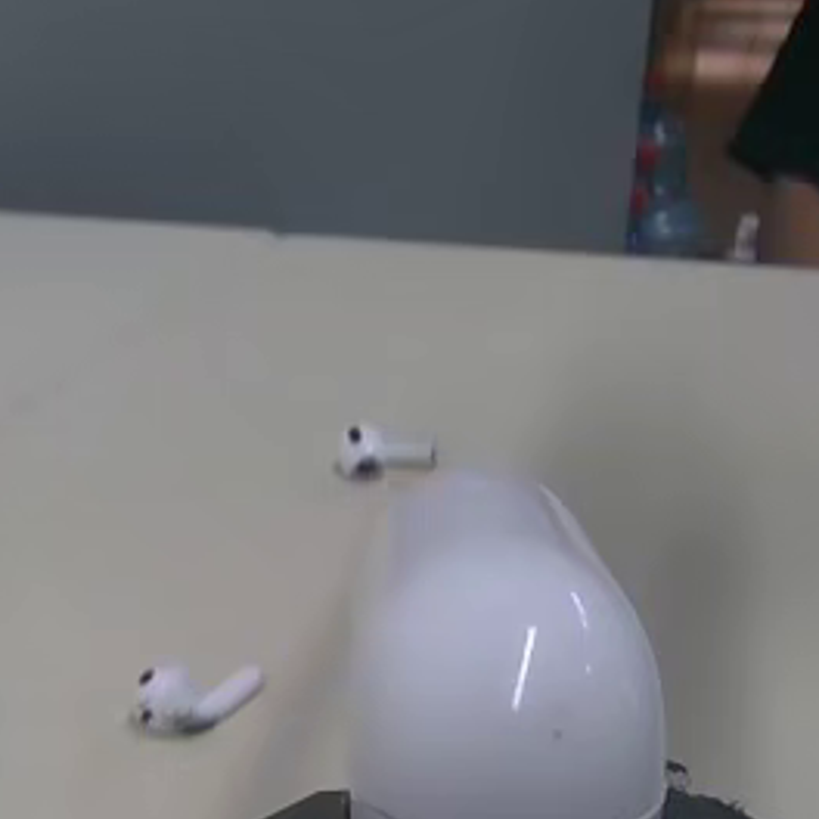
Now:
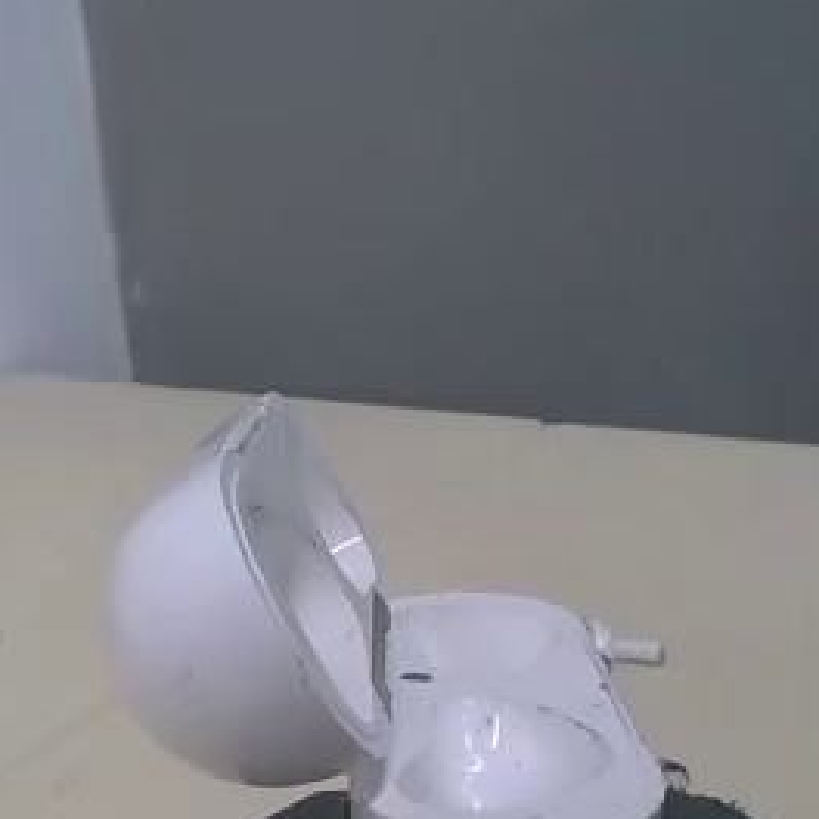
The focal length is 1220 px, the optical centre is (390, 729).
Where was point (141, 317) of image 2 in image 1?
out of view
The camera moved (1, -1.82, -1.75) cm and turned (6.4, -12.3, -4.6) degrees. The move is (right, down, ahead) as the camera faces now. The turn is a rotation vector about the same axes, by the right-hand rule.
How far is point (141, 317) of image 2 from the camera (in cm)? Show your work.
Same point in image 1: out of view, so can't triangulate
Estimated depth ≈ 91.6 cm
